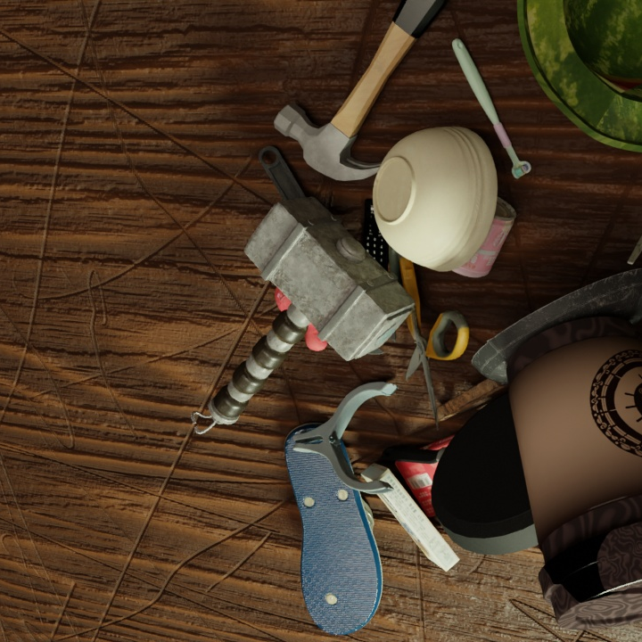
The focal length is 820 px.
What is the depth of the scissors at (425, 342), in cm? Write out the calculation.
Edge pixels: (413, 264), (437, 426)
Real size across the line of sight ≈ 18.1 cm
Size in the image = √((437 − 413)² + (426 − 264)²) = 164 px
Distance from the camera = focal length × real size ÷ size in the image = 820 × 18.1 ÷ 164 = 90.5 cm
